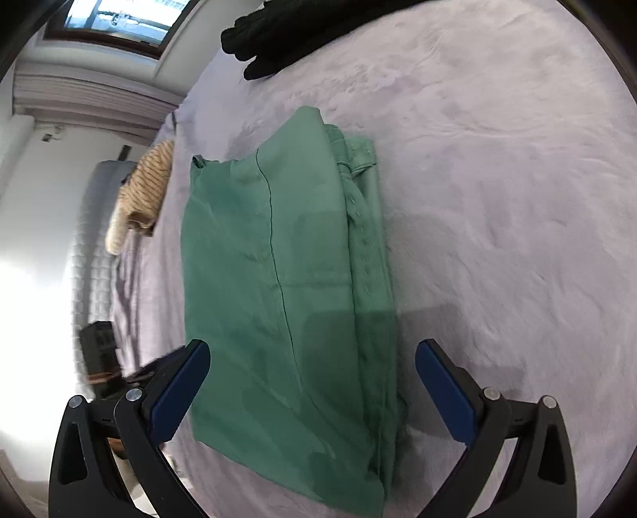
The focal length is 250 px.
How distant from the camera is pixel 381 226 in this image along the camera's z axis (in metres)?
0.13

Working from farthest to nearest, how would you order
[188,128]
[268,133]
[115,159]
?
[115,159] > [188,128] > [268,133]

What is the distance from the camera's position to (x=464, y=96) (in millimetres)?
93

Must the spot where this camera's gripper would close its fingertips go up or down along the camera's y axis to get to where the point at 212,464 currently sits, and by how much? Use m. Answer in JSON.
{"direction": "down", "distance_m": 0.288}

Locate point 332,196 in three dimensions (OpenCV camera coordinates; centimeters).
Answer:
(1.1, -4.1, 12.9)

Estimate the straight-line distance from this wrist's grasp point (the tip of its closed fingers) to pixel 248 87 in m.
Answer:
0.42

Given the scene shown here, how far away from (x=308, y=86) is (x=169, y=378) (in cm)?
26.6

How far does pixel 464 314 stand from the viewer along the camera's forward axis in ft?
0.33

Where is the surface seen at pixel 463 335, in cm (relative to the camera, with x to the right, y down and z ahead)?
(7.3, 3.1, 10.0)

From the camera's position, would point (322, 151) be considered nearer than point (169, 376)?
No

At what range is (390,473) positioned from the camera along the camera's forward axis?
0.10m

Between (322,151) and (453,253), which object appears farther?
(322,151)

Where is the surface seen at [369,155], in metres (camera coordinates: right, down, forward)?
(0.036, -0.073, 0.141)

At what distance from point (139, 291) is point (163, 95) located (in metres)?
1.42

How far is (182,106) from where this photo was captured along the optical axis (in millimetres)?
813

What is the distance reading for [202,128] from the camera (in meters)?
0.49

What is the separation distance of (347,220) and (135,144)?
228.0 centimetres

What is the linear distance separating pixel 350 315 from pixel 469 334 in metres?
0.06

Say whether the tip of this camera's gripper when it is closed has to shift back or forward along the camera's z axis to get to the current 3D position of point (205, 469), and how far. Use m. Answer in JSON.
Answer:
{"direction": "forward", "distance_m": 0.177}

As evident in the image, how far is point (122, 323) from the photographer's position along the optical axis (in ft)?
2.74

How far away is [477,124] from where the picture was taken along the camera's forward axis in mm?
90

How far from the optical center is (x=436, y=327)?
0.366ft

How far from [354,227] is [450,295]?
63 millimetres

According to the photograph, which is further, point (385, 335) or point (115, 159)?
point (115, 159)

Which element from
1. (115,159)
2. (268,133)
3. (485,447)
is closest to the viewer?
(485,447)

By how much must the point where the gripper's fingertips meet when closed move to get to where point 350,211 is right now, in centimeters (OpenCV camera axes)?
(2.0, -7.0, 0.4)

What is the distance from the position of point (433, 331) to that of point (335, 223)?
0.08 metres
